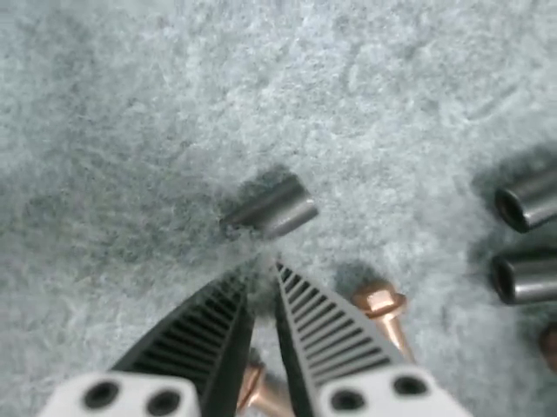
<question>Compute the depth of pixel [546, 401] in camera coordinates. Measure in centimeters. Answer in JSON.</question>
<answer>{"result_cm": 14.3}</answer>
<question>Compute the depth of the spare sleeve at [275, 207] in camera coordinates. Measure in centimeters. Answer in JSON.</question>
<answer>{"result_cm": 13.8}</answer>
<question>Compute the depth of pixel [340, 234] in camera coordinates. Measure in centimeters. Answer in JSON.</question>
<answer>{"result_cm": 15.0}</answer>
<question>Compute the depth of pixel [64, 322] in camera coordinates. Measure in centimeters. Answer in JSON.</question>
<answer>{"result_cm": 15.8}</answer>
<question>Compute the depth of pixel [387, 365] in camera coordinates. Measure in centimeters. Answer in JSON.</question>
<answer>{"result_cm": 8.2}</answer>
